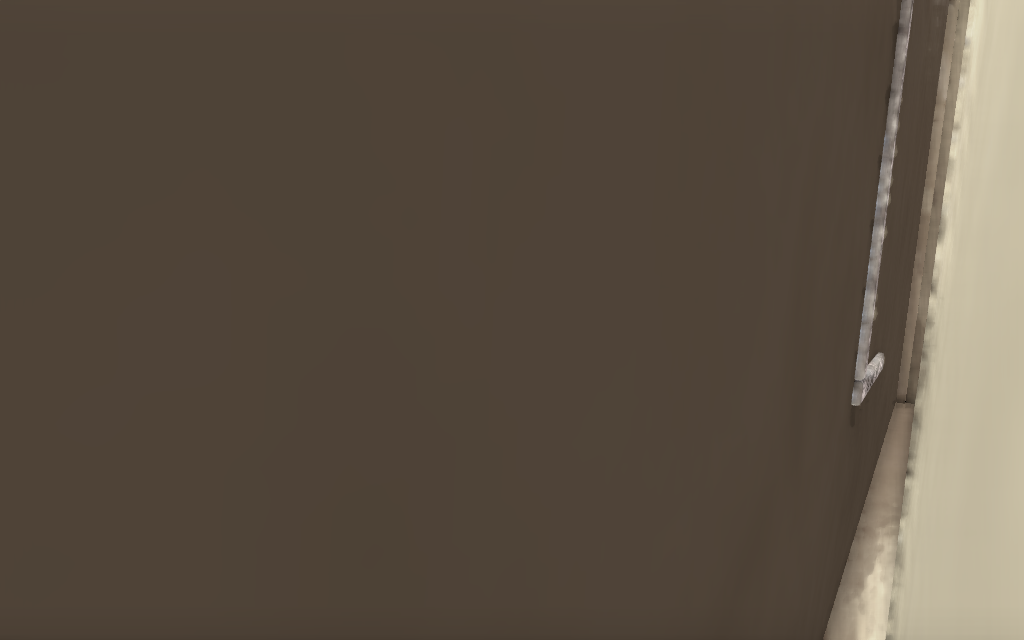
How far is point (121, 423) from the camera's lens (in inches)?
3.05

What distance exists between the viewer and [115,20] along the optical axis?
7.2cm

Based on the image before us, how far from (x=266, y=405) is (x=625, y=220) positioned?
0.478 feet

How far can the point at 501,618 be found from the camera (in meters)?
0.160

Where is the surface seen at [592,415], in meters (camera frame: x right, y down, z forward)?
(0.031, 0.036, 0.192)

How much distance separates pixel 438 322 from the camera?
12.6cm

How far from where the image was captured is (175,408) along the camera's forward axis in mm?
83

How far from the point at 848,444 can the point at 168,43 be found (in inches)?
48.78

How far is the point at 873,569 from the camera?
1322 mm

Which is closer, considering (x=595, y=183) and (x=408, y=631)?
(x=408, y=631)

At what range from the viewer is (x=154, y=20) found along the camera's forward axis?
2.97 inches

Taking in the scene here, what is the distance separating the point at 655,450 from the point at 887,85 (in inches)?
38.60

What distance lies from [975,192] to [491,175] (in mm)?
129

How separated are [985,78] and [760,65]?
0.163m

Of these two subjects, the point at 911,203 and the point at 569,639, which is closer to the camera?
the point at 569,639

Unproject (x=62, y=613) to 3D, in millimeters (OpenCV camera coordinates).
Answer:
(-66, 43, 74)

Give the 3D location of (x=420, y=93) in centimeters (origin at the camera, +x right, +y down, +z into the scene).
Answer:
(-2.1, -5.1, 11.4)

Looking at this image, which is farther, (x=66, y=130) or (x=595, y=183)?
(x=595, y=183)

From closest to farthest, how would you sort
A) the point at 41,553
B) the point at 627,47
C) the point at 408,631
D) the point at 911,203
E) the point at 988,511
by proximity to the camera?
1. the point at 988,511
2. the point at 41,553
3. the point at 408,631
4. the point at 627,47
5. the point at 911,203

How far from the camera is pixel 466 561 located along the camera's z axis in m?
0.144

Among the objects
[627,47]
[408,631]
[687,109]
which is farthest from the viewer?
[687,109]

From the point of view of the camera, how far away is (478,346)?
13.8cm

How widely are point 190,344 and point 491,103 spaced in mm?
91
